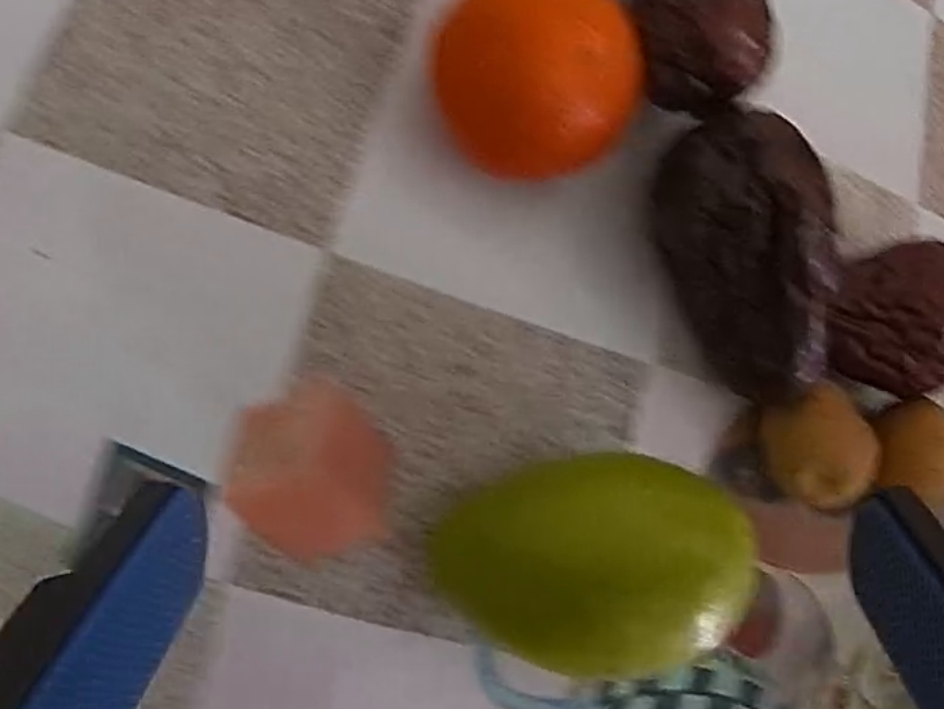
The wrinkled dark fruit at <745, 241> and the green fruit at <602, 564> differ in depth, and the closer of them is the green fruit.
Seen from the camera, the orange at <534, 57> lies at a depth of 13.5 centimeters.
